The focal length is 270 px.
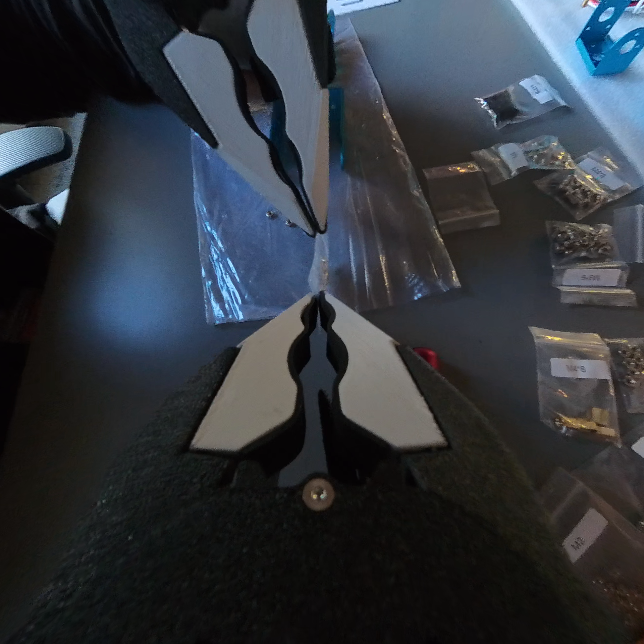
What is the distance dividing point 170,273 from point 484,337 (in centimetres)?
22.2

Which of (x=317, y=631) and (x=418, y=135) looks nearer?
(x=317, y=631)

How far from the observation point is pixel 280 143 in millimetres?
198

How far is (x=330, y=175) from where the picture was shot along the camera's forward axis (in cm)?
21.7

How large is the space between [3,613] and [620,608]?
0.310 m

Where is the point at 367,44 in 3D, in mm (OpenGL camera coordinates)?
(44, 269, -262)

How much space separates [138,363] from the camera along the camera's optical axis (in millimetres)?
185

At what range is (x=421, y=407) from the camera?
7.3 cm

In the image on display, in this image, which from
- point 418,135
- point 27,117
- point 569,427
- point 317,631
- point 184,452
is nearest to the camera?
point 317,631

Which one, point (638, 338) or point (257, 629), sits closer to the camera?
point (257, 629)

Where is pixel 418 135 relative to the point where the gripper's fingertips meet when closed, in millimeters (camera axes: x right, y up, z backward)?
(79, 137, -68)

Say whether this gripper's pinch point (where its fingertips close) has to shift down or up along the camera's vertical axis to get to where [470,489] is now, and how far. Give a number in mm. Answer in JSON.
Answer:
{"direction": "down", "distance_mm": 50}

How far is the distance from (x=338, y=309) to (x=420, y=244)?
4.25 inches

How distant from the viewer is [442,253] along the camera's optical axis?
185mm

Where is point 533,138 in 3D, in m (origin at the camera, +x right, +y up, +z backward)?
(0.162, 0.141, -0.207)

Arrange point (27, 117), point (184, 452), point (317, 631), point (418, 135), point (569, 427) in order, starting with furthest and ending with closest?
1. point (27, 117)
2. point (418, 135)
3. point (569, 427)
4. point (184, 452)
5. point (317, 631)

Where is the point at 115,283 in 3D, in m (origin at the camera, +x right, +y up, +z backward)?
(-0.159, 0.029, -0.208)

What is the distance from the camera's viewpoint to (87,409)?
17.9cm

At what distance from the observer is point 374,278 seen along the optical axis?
0.607 feet

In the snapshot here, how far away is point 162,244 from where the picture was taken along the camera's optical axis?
0.705 ft

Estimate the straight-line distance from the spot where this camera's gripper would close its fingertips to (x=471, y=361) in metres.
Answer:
0.098

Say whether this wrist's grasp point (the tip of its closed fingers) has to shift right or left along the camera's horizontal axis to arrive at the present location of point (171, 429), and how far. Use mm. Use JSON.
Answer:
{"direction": "left", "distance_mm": 37}

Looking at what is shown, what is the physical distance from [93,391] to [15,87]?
303 millimetres

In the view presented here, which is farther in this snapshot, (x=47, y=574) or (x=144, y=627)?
(x=47, y=574)

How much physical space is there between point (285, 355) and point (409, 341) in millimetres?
103

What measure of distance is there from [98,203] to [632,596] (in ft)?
1.382

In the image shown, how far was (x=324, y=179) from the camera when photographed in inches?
5.66
